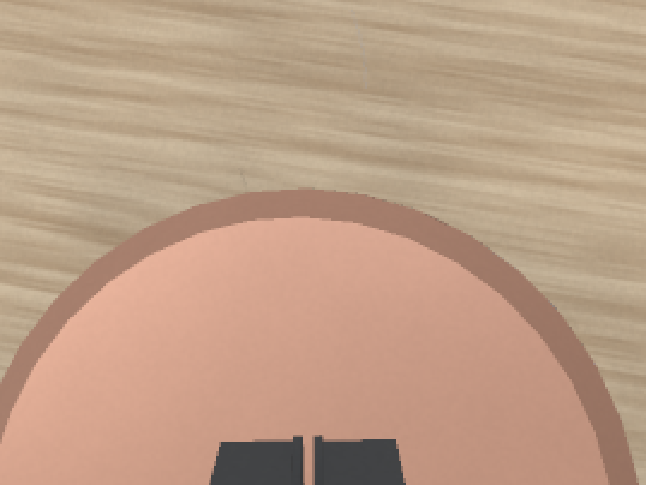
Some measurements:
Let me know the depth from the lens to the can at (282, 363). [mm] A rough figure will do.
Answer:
156
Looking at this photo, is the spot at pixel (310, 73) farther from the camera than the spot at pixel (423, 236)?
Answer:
yes
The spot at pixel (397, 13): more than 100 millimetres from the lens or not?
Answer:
yes
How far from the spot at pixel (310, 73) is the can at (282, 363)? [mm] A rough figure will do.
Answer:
56
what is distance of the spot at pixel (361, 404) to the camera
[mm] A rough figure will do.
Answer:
155
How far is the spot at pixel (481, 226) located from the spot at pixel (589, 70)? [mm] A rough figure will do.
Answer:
29
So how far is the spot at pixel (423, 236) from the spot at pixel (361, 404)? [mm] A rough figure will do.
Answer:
22
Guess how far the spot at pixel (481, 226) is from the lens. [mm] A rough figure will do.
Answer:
190
